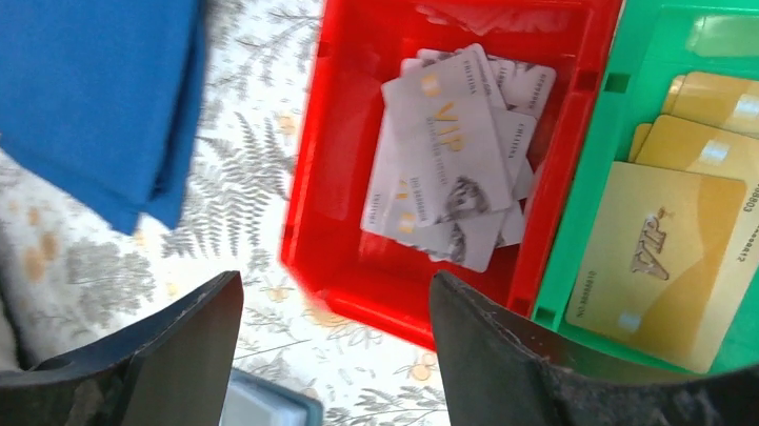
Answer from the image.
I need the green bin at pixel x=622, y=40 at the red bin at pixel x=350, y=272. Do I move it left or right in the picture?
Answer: left
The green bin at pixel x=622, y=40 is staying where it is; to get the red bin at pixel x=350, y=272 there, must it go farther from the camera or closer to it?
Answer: closer
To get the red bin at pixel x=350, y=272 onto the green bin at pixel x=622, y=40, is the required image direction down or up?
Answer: up
